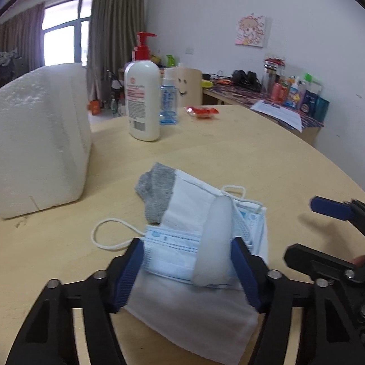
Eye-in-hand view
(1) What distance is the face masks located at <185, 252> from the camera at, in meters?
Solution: 0.131
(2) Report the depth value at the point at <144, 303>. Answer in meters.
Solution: 0.109
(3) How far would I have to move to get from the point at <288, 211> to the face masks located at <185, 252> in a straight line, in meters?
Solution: 0.152
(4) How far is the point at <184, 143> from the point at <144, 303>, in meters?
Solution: 0.257
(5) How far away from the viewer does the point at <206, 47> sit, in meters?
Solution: 1.347
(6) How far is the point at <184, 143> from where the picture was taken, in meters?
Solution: 0.305
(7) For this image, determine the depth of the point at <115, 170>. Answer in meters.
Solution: 0.238
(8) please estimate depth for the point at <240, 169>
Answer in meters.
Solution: 0.255
